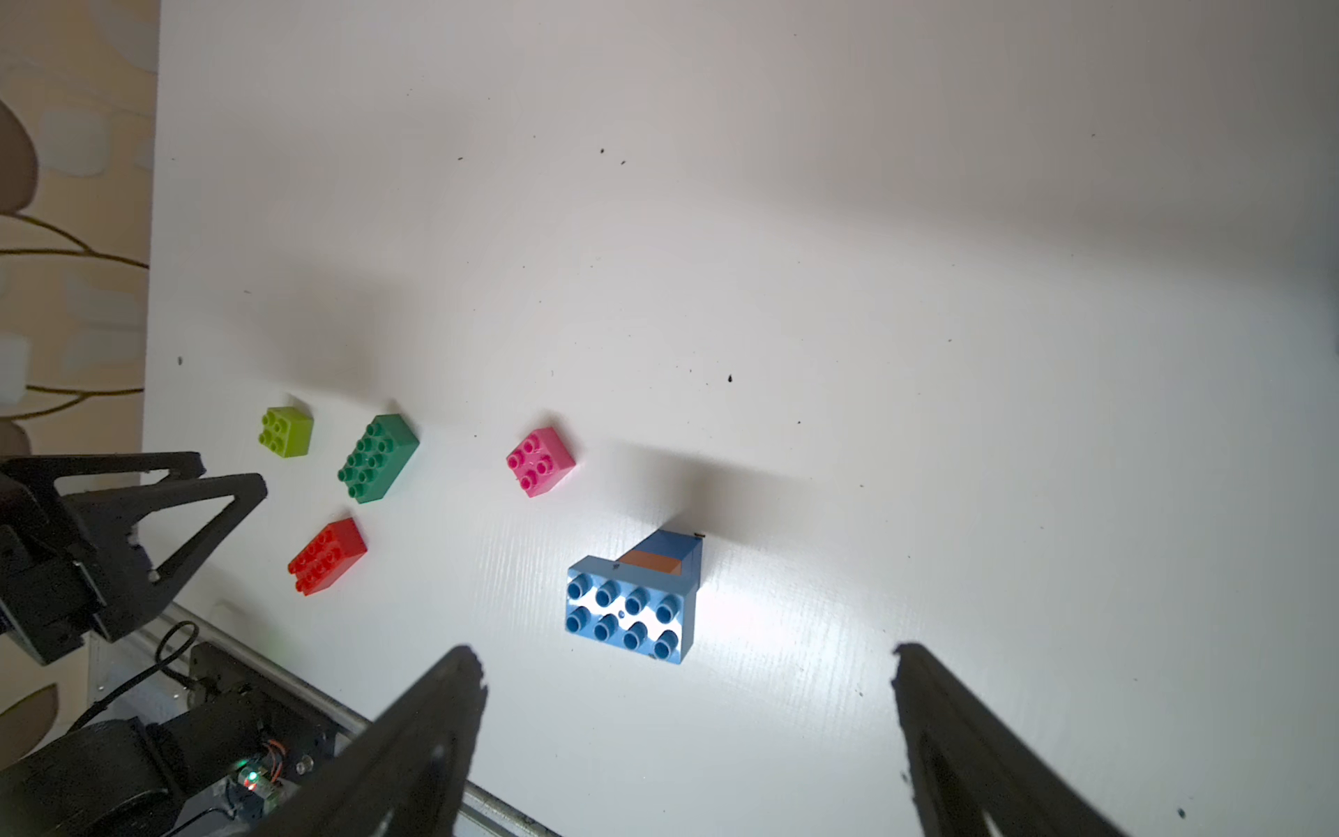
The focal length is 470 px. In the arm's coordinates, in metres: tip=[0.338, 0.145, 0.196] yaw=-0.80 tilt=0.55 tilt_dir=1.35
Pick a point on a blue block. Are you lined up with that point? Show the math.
Blue block: at (630, 605)
Spot straight below the gripper: (781, 501)
Gap right in the picture ~ -0.062 m
Gap up in the picture ~ -0.037 m
Picture right, in the arm's axes = (cos(yaw), sin(yaw)) = (cos(-0.80), sin(-0.80)) = (0.697, -0.717)
Picture up, in the arm's axes = (-sin(yaw), cos(yaw)) = (0.717, 0.697)
Move = gap right * picture right + gap up * picture up = -0.062 * (0.697, -0.717) + (-0.037) * (0.717, 0.697) = (-0.070, 0.019) m
New position = tip + move = (0.338, 0.145) + (-0.070, 0.019) = (0.268, 0.164) m
Distance to move = sqrt((-0.070)**2 + 0.019**2) = 0.073 m
Lined up (within 0.02 m)? 0.073 >= 0.02, so no
